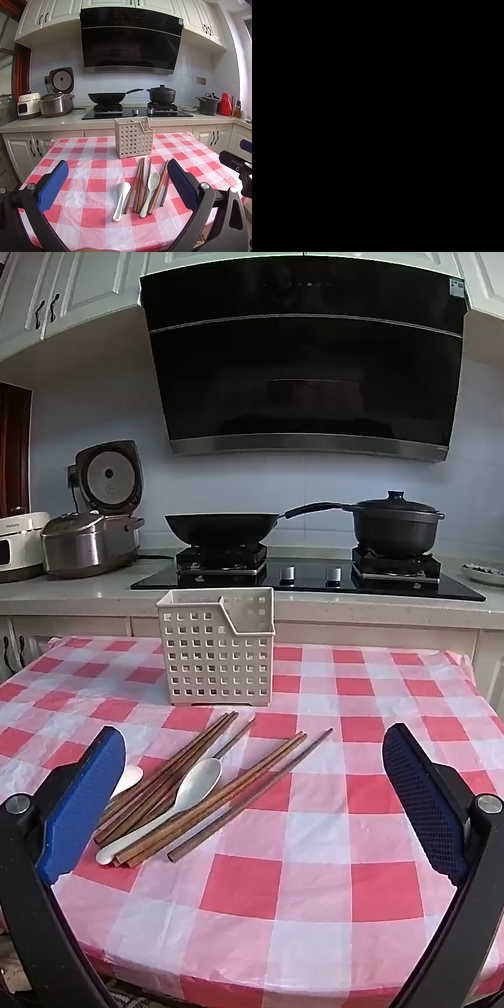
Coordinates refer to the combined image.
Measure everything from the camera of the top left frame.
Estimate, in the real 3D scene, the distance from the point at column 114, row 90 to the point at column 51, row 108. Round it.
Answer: roughly 26 inches
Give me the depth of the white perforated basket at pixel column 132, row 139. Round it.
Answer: roughly 18 inches
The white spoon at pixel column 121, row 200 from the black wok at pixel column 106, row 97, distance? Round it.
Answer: roughly 27 inches
